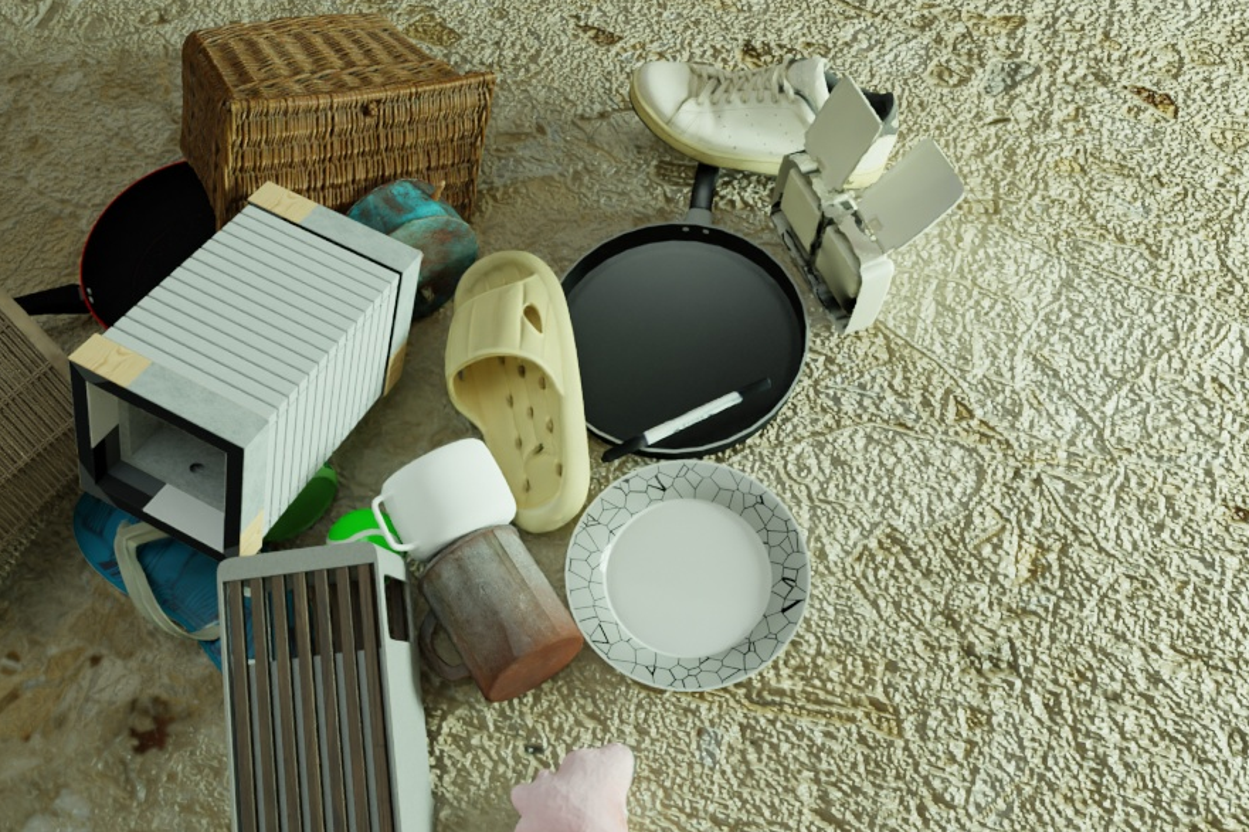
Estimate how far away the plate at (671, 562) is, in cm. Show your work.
Edges: (563, 576), (810, 576)
True size across the line of sight ~ 19.4 cm
Size in pixels = 810 - 563 = 247 px
Focal length ~ 1300 px
Distance from the camera = focal length * true size / size in pixels = 1300 * 19.4 / 247 = 102.1 cm
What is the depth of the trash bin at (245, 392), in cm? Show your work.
Edges: (355, 220), (120, 510)
True size across the line of sight ~ 28.8 cm
Size in pixels = sqrt((355 - 120)**2 + (510 - 220)**2) = 373 px
Distance from the camera = focal length * true size / size in pixels = 1300 * 28.8 / 373 = 100.4 cm
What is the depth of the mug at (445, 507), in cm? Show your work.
Edges: (379, 526), (502, 472)
True size across the line of sight ~ 10.5 cm
Size in pixels = sqrt((502 - 379)**2 + (526 - 472)**2) = 134 px
Distance from the camera = focal length * true size / size in pixels = 1300 * 10.5 / 134 = 101.9 cm
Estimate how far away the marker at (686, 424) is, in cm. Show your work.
Edges: (601, 459), (771, 382)
True size across the line of sight ~ 15.1 cm
Size in pixels = sqrt((771 - 601)**2 + (459 - 382)**2) = 187 px
Distance from the camera = focal length * true size / size in pixels = 1300 * 15.1 / 187 = 105.0 cm
